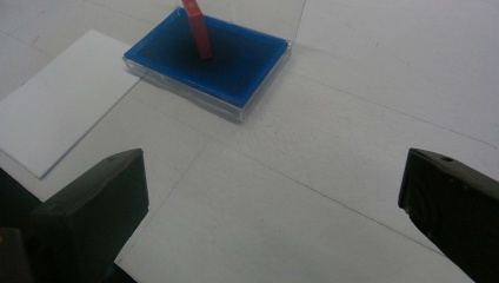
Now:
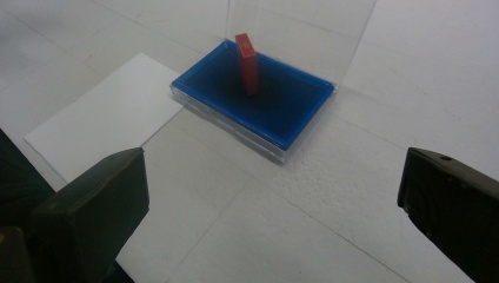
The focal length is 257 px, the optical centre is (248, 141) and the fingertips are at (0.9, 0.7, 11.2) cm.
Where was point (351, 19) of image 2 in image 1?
out of view
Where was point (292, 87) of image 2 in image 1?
[246, 48]
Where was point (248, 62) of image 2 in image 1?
[196, 21]
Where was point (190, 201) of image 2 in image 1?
[151, 167]
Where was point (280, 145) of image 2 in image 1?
[237, 104]
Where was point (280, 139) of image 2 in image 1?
[236, 98]
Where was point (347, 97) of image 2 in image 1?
[303, 53]
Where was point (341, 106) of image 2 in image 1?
[297, 63]
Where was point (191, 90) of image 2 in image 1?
[144, 60]
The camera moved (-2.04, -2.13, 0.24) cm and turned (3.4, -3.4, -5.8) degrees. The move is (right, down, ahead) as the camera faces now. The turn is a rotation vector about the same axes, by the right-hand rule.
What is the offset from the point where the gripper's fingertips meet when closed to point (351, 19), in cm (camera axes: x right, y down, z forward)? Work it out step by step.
Match in image 1: out of view, so can't triangulate
Estimated depth ~ 21.6 cm
Right of the camera = (x - centre x) * depth / focal length = (351 - 248) * 21.6 / 257 = 8.7 cm
Down from the camera = (y - centre y) * depth / focal length = (19 - 141) * 21.6 / 257 = -10.3 cm
Offset = (right, down, depth) - fingertips = (8.7, -10.3, 21.6) - (0.9, 0.7, 11.2) = (7.8, -11.0, 10.4) cm
Between the fingers? no
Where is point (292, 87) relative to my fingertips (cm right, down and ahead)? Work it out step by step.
Match in image 1: (246, 48)
Lens distortion: small
With the camera's turn undone = (246, 48) rotated by (-3.4, 3.4, 5.8) degrees = (270, 66)
Disparity in x = 270 - 292 = -22 px
Pixels from centre = 270 - 248 = 22 px
Depth = (focal length * move right - pixels from centre * move ahead) / disparity = (257 * (-2.04) - 22 * 0.24) / (-22) = (-524.28 - 5.28) / (-22) = -529.56 / (-22) = 24.1 cm
Right of the camera = (x - centre x) * depth / focal length = (292 - 248) * 24.1 / 257 = 4.1 cm
Down from the camera = (y - centre y) * depth / focal length = (87 - 141) * 24.1 / 257 = -5.1 cm
Offset = (right, down, depth) - fingertips = (4.1, -5.1, 24.1) - (0.9, 0.7, 11.2) = (3.2, -5.8, 12.9) cm
Between the fingers? no
